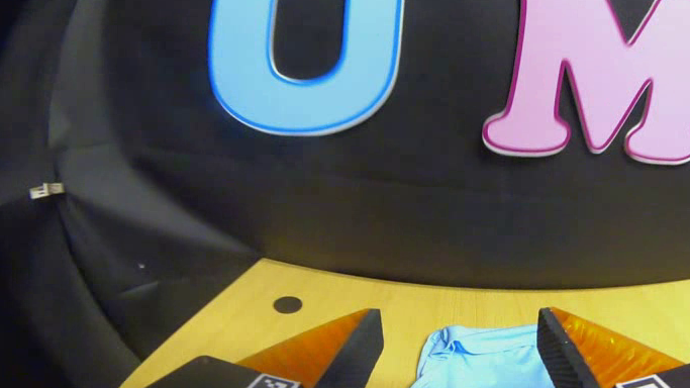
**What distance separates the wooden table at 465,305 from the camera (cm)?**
50.1

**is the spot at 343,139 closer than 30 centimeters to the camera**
no

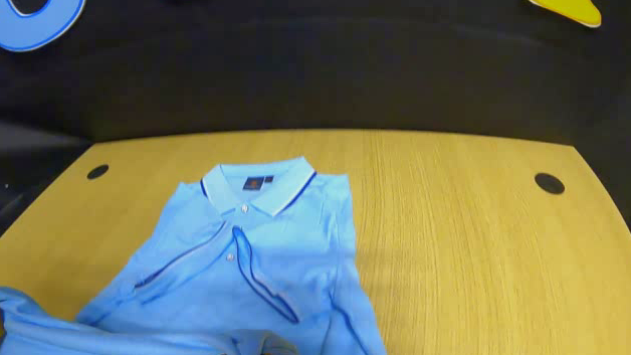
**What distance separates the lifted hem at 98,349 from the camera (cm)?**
12.2

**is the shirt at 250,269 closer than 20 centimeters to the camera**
no

